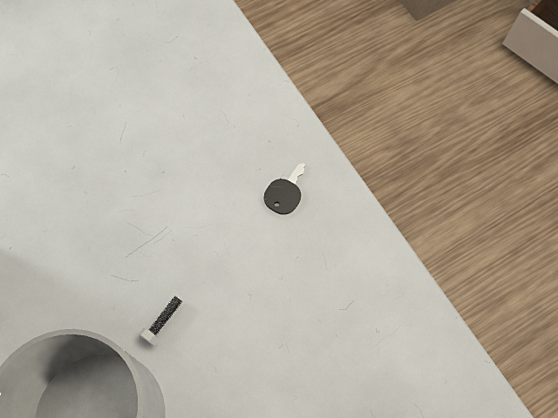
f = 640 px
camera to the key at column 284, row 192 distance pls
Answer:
48.1 cm
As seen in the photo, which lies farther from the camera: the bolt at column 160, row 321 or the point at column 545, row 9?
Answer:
the point at column 545, row 9
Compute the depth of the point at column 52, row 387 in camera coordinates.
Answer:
42.6 cm
